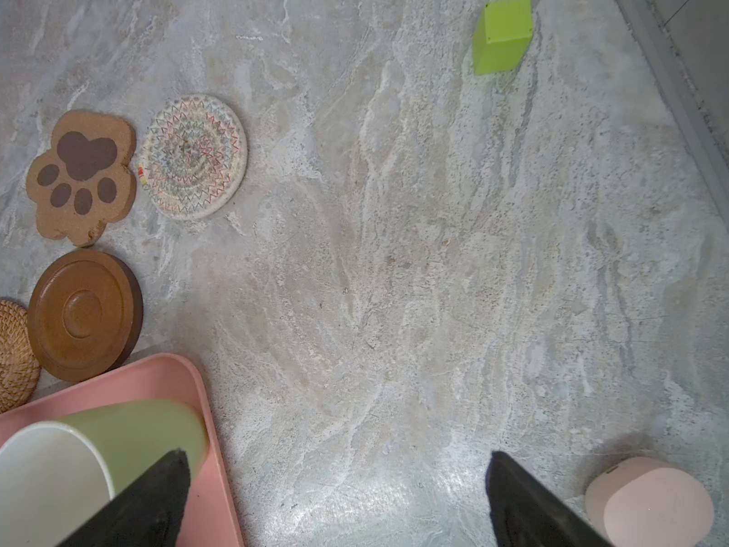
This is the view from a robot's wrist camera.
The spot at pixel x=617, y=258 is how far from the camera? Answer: By my estimate, the spot at pixel x=617, y=258 is 242 millimetres from the camera.
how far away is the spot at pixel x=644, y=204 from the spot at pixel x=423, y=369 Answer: distance from the spot at pixel x=423, y=369 to the spot at pixel x=644, y=204 is roughly 192 millimetres
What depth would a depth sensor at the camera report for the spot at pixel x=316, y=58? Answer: The spot at pixel x=316, y=58 has a depth from the camera of 279 millimetres.
